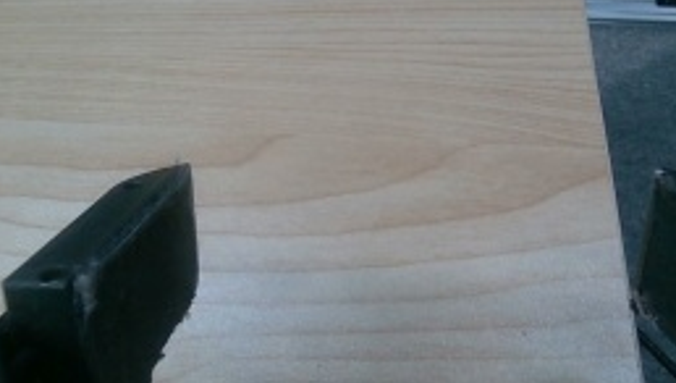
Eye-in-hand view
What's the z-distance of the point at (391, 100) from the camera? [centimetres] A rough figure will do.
17

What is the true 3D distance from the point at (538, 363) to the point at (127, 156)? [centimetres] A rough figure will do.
13

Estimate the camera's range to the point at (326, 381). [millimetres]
123

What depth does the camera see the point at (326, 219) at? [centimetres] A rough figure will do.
15

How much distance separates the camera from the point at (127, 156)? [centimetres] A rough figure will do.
17

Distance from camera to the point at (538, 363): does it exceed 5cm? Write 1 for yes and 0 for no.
1

